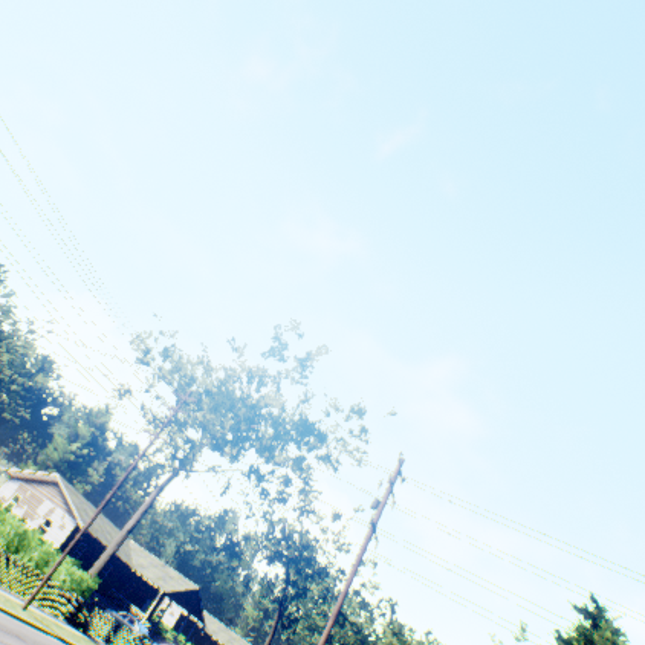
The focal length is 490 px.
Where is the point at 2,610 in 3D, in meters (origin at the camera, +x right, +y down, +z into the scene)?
(-11.94, 10.56, 16.88)

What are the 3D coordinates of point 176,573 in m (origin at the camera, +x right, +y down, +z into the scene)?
(-15.88, 26.14, 50.46)

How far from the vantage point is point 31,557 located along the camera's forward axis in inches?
1079

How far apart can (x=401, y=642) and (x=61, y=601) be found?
18.5 meters

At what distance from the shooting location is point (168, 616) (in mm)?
64512

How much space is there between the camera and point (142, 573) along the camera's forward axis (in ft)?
151

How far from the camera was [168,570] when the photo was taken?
50.2 meters

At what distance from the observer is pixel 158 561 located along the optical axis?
169ft

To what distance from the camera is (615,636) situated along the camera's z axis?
121ft

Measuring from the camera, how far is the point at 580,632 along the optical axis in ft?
125

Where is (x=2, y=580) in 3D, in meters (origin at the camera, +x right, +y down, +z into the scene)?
(-14.55, 11.51, 20.53)

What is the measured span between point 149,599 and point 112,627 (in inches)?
1082

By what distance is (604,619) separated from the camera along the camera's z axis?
39.1 m

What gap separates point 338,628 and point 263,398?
66642 mm

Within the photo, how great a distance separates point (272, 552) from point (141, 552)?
62.1 ft

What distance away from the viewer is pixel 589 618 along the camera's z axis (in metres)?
39.7
